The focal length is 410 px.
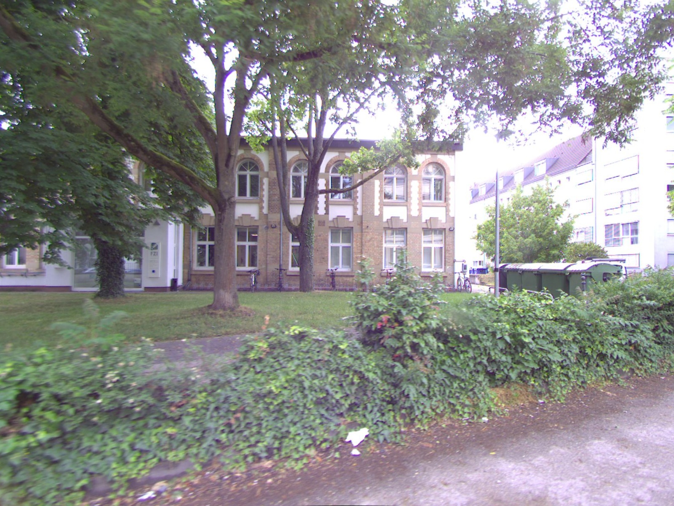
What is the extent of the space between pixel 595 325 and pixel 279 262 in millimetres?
17949

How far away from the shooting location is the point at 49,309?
9.48 meters

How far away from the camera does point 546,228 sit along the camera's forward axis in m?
33.9

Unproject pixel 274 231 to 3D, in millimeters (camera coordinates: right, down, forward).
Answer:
(-3245, -1099, 21932)

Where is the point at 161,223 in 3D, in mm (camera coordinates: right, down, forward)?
(-8300, -1332, 19891)

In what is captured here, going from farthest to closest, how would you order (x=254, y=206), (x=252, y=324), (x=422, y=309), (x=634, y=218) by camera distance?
(x=634, y=218) > (x=254, y=206) > (x=252, y=324) > (x=422, y=309)

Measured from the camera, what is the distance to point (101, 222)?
39.2 feet

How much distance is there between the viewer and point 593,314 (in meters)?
5.05

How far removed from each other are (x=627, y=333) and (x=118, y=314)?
29.4 feet

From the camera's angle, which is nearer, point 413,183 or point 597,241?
point 413,183

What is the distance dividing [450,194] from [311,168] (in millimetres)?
9383

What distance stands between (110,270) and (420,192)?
19365 mm

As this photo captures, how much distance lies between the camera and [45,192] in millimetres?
10013

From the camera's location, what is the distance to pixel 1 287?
57.6 feet

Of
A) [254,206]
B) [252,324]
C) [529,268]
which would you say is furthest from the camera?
[254,206]

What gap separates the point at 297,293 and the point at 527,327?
10.4 m

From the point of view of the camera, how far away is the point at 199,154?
589 inches

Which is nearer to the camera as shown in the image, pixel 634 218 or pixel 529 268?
pixel 529 268

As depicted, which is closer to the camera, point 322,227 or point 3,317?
point 3,317

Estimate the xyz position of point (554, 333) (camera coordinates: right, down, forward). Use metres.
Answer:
(2.50, 0.89, 4.68)

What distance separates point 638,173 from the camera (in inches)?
1517

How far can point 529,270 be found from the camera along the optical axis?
1479 cm

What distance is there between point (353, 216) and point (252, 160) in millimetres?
6135
